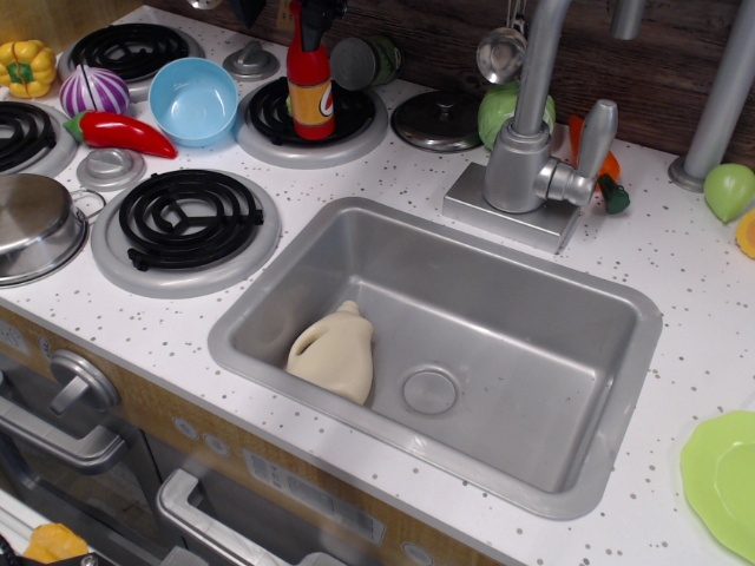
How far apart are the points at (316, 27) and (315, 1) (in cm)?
1.8
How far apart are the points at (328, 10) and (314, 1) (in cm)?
1.2
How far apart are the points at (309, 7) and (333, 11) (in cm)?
1.6
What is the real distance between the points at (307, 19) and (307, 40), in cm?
2.4
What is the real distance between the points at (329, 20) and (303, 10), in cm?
4.1
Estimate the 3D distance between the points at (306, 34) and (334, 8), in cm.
3.3
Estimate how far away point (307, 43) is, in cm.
49.6
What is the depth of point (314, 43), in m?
0.49
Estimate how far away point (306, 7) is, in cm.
46.0
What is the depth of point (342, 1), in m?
0.46
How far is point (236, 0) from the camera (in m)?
0.49
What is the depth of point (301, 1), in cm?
47.2
